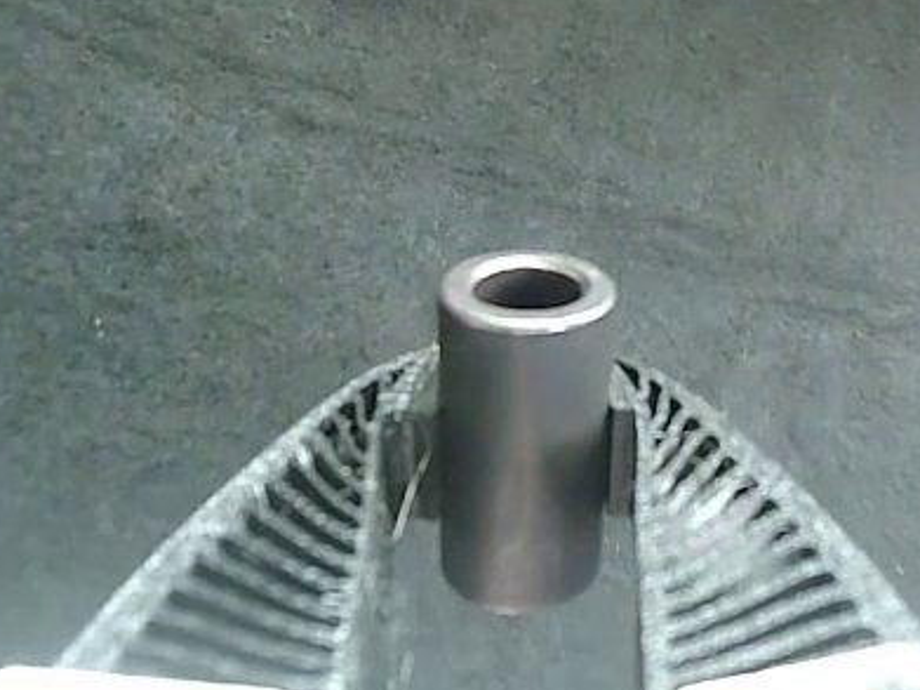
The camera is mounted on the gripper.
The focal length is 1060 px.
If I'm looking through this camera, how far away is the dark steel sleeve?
Approx. 11.1 centimetres.

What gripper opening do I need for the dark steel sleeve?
Approx. 1.9 centimetres.

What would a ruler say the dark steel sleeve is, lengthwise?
Approx. 4.2 centimetres.

